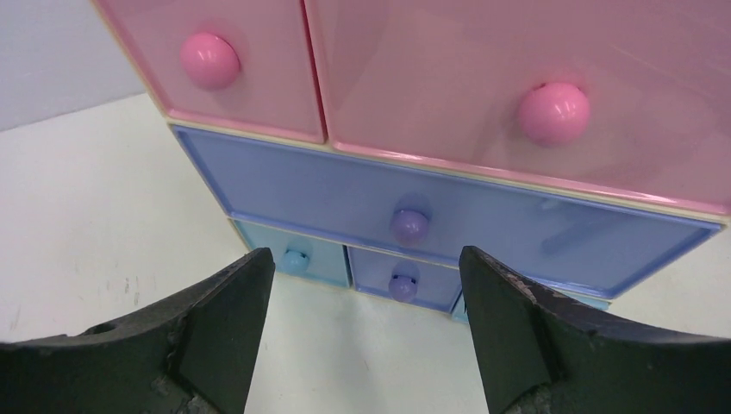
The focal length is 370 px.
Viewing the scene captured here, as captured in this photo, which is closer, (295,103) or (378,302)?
(295,103)

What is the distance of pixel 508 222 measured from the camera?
15.8 cm

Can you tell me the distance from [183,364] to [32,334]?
0.973 feet

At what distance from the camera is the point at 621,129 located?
0.11 metres

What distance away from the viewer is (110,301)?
0.940 feet

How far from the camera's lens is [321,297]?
28.5 centimetres

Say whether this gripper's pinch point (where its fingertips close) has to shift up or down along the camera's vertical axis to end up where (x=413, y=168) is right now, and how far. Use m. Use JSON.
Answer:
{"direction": "up", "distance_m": 0.034}

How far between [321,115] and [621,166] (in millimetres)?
107

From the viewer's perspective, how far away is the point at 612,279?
174 mm

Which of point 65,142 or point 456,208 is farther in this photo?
point 65,142

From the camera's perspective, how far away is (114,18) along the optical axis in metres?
0.13

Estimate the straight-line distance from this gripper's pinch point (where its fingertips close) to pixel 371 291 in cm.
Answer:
14.1

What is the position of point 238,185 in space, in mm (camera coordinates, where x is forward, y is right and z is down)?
(197, -70, -12)

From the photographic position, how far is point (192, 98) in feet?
0.50

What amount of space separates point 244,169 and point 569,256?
0.16 metres

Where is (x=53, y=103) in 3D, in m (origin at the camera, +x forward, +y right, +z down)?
(0.395, -0.340, -0.112)

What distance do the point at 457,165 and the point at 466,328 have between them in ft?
0.55

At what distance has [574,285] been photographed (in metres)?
0.18

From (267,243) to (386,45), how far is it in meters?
0.18

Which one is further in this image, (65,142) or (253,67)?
(65,142)

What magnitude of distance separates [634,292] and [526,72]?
0.844 feet

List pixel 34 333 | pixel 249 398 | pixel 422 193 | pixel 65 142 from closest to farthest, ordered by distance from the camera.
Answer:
pixel 422 193 < pixel 249 398 < pixel 34 333 < pixel 65 142

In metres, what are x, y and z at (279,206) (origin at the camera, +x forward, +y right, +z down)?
(0.204, -0.050, -0.001)

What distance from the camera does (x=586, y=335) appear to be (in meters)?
0.07

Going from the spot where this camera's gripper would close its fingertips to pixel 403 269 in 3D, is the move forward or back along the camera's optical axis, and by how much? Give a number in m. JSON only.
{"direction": "forward", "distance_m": 0.086}

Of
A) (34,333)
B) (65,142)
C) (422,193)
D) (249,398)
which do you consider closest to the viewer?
(422,193)

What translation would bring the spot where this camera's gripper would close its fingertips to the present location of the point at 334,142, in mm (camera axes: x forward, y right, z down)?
(1, -13, -45)
